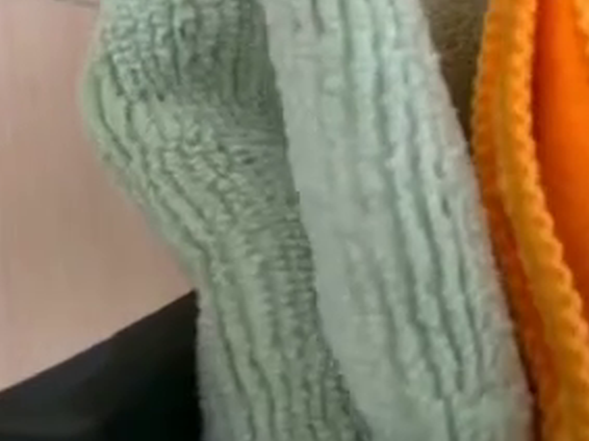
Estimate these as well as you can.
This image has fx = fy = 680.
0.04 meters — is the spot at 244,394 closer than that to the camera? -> no
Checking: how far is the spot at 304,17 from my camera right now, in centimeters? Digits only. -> 6.8
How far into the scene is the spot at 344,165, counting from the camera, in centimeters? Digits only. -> 6.6
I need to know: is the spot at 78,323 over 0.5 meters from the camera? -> no
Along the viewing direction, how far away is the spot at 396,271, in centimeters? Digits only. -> 6.5
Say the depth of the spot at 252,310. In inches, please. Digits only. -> 2.9
